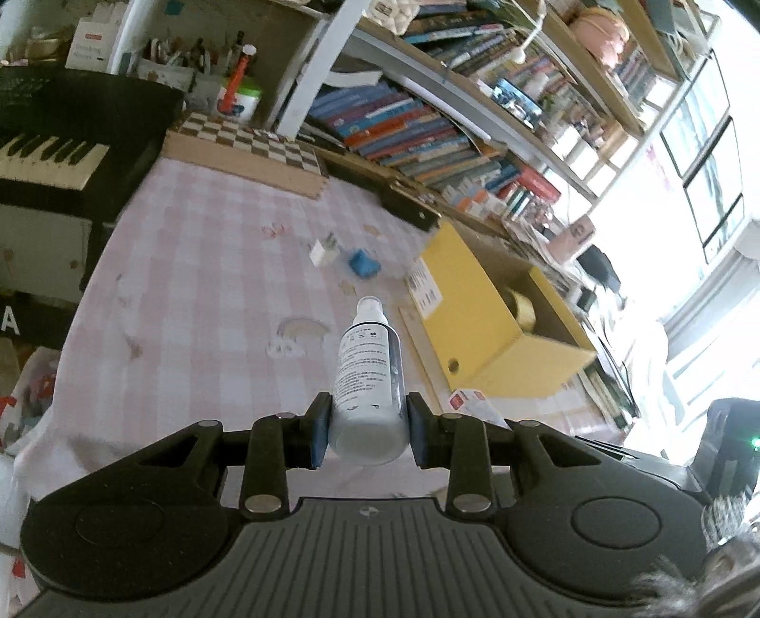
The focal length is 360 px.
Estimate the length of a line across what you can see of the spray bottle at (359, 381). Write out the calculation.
True span: about 2.7 cm
Endpoints: (335, 381), (403, 381)
Apparent span = 403 - 335 = 68 px
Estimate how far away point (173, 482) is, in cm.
6.0
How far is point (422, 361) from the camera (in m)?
0.436
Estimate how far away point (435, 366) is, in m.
0.441
